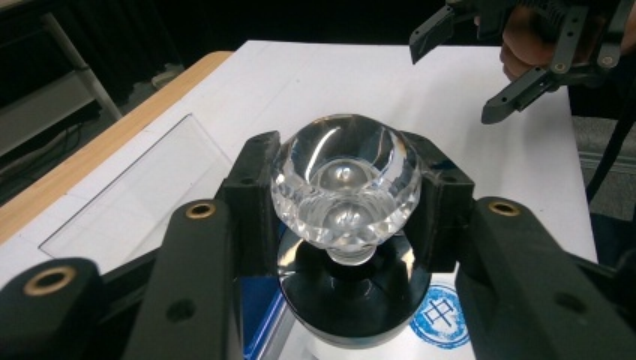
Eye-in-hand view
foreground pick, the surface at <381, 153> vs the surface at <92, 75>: the surface at <381, 153>
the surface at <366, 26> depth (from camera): 31.1 in
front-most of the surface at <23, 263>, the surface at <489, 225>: the surface at <489, 225>
